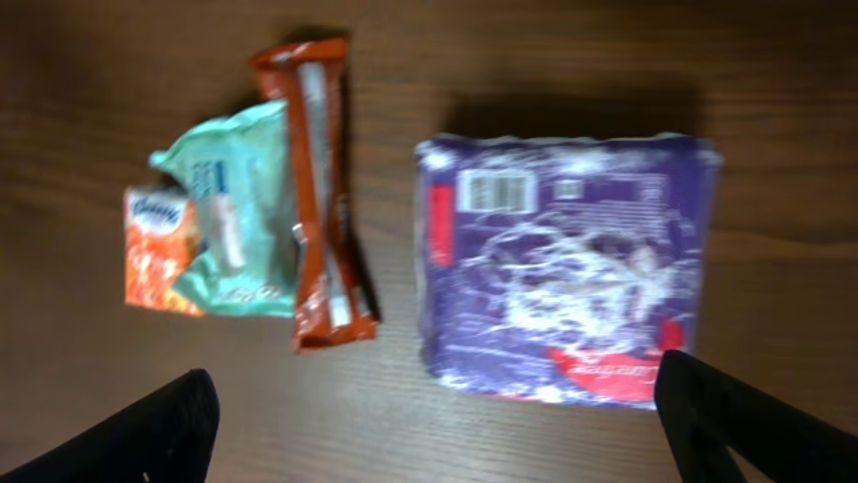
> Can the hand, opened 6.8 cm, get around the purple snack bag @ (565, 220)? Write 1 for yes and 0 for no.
0
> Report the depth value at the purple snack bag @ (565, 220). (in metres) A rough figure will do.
0.18
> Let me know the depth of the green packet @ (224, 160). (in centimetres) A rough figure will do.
23
